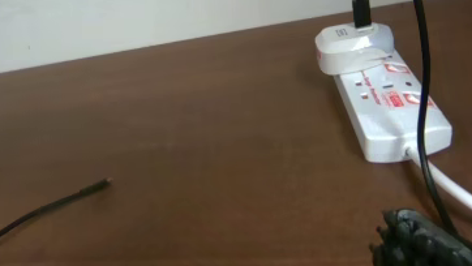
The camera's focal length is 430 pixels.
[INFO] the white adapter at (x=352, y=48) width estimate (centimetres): 4.6
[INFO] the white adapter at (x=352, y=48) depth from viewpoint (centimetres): 39.4
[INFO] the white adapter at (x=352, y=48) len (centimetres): 7.2
